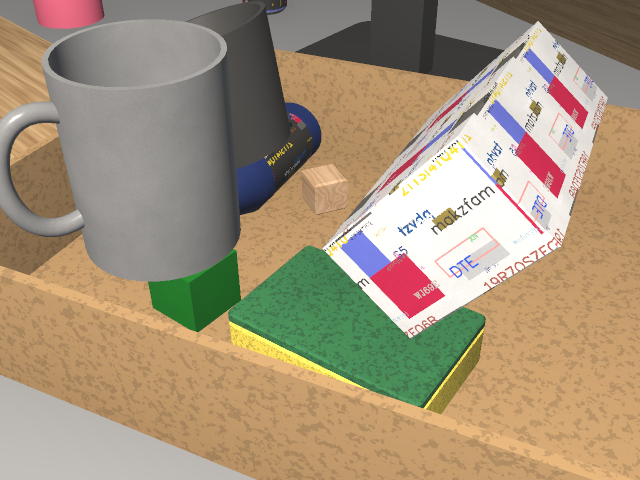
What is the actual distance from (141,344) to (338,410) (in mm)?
92

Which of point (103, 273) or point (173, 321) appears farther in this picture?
point (103, 273)

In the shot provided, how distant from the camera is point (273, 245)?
465 millimetres

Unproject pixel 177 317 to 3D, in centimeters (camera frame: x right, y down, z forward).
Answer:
(-8.0, 4.3, 40.3)

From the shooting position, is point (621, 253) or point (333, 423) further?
point (621, 253)

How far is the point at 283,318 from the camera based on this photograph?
14.19 inches

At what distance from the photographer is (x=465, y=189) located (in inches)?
11.56

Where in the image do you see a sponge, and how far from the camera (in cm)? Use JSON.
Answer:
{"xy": [354, 334], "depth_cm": 35.0}

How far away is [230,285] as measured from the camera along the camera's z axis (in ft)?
1.337

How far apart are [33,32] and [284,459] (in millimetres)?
674

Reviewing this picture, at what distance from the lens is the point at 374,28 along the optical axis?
671 millimetres

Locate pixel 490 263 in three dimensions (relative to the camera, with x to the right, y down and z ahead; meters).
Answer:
(0.073, 0.010, 0.306)

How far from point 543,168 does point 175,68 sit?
20.4cm

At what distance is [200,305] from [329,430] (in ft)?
0.446

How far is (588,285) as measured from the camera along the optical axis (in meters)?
0.429

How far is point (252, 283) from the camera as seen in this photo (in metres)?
0.434

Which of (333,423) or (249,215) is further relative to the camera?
(249,215)

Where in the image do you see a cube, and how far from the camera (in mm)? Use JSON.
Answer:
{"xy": [324, 189], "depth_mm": 483}

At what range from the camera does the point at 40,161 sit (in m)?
0.428
